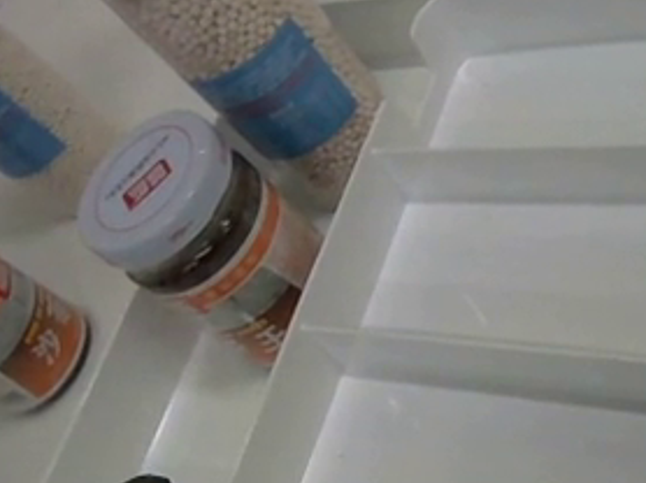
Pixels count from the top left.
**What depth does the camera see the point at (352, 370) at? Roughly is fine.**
359 mm

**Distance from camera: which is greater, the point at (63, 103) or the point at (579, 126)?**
the point at (63, 103)

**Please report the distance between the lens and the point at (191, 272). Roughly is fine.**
335 mm

